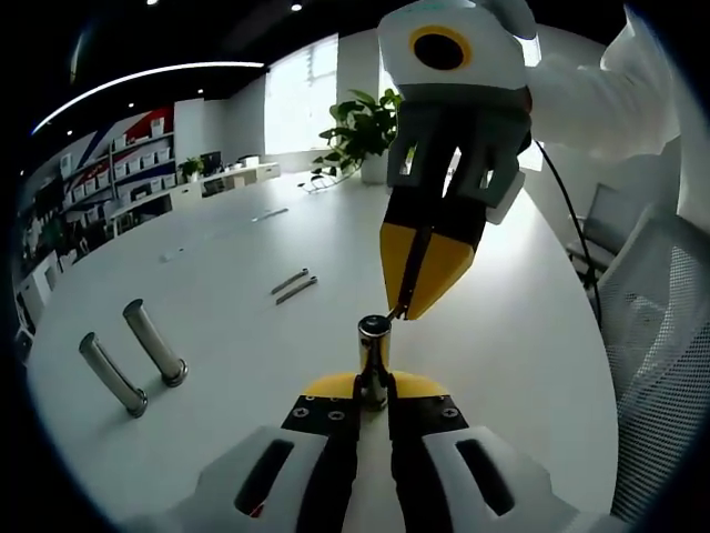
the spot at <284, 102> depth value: 116.3 in.
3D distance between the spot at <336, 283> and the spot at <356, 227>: 6.8 in.
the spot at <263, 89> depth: 117.2 in.
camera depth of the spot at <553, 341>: 6.0 in.
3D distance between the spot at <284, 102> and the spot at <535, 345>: 168.2 in.
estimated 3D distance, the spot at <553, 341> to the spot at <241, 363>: 10.0 in.
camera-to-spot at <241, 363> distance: 5.5 in.
